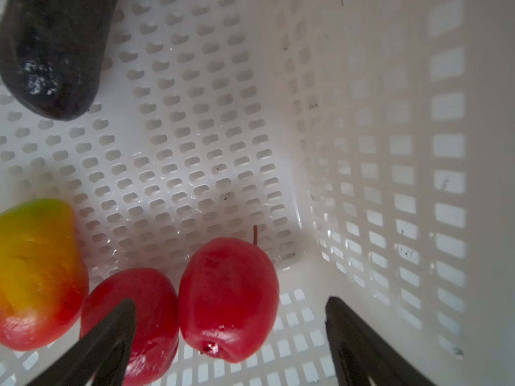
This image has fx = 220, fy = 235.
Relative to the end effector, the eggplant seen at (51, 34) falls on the left.
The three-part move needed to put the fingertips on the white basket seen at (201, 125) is 18 mm to the left, 58 mm up and 81 mm forward.
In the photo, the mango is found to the left of the gripper.
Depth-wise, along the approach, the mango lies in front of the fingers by 22 mm.
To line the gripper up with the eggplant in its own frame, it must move 101 mm up.
